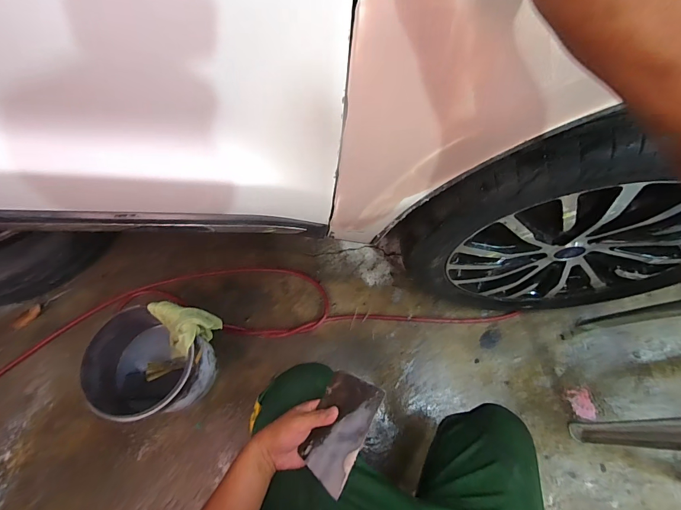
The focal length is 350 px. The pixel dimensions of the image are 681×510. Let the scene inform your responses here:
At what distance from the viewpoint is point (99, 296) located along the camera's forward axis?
109.9 centimetres

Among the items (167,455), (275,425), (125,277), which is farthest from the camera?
(125,277)

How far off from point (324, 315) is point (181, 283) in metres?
0.434

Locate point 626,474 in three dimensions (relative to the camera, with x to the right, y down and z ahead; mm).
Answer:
(702, 540, 881)

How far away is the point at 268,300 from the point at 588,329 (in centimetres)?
93.4

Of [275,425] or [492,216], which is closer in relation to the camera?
[275,425]

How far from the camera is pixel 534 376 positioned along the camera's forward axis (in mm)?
974

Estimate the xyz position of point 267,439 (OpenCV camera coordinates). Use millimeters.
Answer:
(-104, 266, 510)

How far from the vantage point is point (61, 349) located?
3.298 feet

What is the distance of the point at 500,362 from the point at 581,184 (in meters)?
0.636

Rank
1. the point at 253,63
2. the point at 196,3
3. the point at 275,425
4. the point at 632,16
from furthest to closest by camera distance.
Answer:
the point at 275,425 > the point at 253,63 > the point at 196,3 > the point at 632,16

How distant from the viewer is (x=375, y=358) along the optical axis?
3.224 ft

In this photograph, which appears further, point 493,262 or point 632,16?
point 493,262

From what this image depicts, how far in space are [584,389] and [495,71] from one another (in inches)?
39.11

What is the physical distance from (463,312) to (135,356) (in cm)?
87.9

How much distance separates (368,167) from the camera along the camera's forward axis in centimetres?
43.1

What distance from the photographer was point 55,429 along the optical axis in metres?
0.913

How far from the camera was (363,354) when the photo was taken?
0.985 metres

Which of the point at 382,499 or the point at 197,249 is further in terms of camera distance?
the point at 197,249

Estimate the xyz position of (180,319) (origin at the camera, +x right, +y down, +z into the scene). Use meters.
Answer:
(-0.341, 0.138, 0.752)

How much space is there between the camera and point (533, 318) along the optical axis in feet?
3.411

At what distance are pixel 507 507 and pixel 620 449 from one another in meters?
0.579

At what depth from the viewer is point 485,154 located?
1.305 feet
